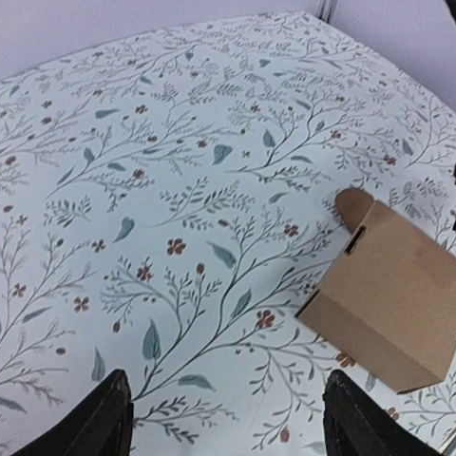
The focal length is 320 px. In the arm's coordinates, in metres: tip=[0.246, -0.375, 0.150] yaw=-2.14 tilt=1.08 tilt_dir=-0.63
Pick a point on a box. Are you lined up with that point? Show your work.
Box: pixel (396, 294)
Spot straight below the gripper: (206, 413)
Offset right in the picture ≈ 0.122 m
Offset up in the picture ≈ 0.066 m
Picture right, in the arm's axes = (cos(yaw), sin(yaw)) = (cos(-2.14), sin(-2.14)) = (-0.539, -0.842)
Picture up, in the arm's axes = (-sin(yaw), cos(yaw)) = (0.842, -0.539)
Move = offset right · picture right + offset up · picture up = 0.122 · (-0.539, -0.842) + 0.066 · (0.842, -0.539) = (-0.010, -0.138) m
New position = tip + move = (0.246, -0.375) + (-0.010, -0.138) = (0.236, -0.513) m
Distance to move = √((-0.010)² + (-0.138)²) = 0.138 m
Lined up (within 0.02 m)? 0.138 ≥ 0.02, so no
